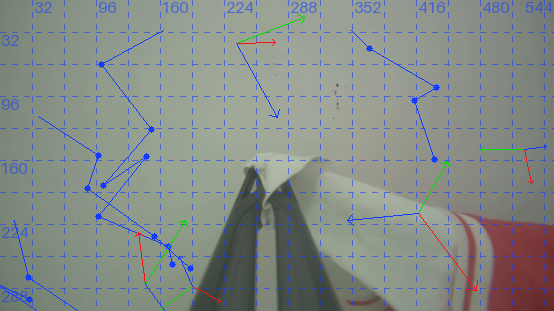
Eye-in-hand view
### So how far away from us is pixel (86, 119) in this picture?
0.206 metres

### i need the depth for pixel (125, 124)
0.210 metres

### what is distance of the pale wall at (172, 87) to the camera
0.213 metres

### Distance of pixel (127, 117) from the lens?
0.210 metres

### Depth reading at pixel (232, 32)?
0.215 metres

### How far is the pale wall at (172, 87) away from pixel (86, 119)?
0.094 metres

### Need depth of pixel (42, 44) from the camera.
0.214 metres

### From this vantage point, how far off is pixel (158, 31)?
0.212 metres

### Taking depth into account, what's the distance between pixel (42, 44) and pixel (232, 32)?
0.210 metres

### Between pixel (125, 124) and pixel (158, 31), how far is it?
0.101 metres

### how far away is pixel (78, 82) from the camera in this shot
0.207 metres

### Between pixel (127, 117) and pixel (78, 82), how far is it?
0.063 metres

